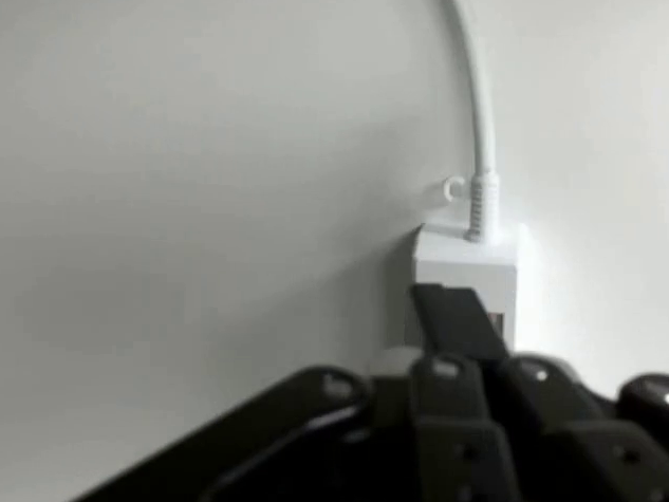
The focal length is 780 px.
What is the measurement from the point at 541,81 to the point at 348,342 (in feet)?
0.55

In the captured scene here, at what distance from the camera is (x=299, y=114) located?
37.3 centimetres

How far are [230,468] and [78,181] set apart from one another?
1.140ft

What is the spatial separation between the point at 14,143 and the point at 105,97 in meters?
0.07

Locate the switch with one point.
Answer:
(498, 320)

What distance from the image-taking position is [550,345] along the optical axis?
39.6cm

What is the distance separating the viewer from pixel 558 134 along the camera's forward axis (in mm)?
350

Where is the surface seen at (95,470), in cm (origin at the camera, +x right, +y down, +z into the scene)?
(-15.9, 14.6, 50.9)

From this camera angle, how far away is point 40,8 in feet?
1.24

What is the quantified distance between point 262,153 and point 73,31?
11.1cm

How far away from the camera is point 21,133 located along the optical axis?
1.352 feet

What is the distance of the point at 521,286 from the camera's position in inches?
15.18

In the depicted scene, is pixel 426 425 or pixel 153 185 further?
pixel 153 185

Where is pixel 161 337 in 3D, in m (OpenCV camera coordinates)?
(-0.101, 0.051, 0.449)

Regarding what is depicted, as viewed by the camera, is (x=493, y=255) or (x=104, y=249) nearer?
(x=493, y=255)

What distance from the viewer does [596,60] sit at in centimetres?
33.4

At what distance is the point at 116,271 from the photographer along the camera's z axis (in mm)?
436

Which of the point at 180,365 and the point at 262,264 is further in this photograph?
the point at 180,365
